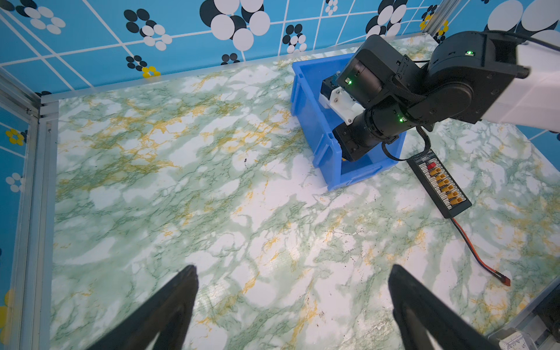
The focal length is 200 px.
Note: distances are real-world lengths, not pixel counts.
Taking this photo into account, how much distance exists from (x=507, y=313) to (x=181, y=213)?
633 millimetres

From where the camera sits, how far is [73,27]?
35.8 centimetres

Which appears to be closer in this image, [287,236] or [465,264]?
[287,236]

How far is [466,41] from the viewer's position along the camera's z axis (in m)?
0.200

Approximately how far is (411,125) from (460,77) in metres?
0.073

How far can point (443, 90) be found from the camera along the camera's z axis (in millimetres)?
198

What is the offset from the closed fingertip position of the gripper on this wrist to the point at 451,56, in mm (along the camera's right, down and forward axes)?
(167, -155, 103)

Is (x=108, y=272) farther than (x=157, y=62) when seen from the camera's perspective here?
No

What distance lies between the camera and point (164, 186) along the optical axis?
1.208 ft

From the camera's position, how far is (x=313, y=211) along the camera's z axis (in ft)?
1.287

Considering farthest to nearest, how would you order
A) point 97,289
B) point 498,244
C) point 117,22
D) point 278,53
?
point 278,53
point 498,244
point 117,22
point 97,289

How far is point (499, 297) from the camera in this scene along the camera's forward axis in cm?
37.6

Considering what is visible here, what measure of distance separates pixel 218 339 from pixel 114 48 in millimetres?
551

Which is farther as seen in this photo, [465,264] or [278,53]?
[278,53]

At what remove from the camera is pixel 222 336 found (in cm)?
29.4

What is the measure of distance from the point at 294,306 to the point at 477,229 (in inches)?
16.91

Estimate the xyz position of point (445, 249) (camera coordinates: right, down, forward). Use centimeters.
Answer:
(32.5, 16.1, 40.1)

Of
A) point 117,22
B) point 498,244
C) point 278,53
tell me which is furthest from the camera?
point 278,53

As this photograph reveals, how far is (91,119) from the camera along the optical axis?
1.310 ft

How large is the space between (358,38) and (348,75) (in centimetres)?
53.9

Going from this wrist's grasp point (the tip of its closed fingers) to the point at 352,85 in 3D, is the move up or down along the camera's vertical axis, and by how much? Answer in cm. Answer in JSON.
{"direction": "up", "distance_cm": 15.2}

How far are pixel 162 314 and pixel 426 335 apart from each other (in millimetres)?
103

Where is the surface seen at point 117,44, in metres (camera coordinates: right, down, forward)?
(-0.351, -0.237, 0.405)

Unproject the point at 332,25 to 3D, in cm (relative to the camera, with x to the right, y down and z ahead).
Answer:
(14.0, -39.8, 59.2)

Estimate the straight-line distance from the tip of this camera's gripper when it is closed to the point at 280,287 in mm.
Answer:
275

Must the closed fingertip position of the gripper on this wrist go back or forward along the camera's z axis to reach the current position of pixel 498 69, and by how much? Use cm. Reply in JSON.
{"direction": "forward", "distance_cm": 8.0}

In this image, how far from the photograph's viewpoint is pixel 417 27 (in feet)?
2.485
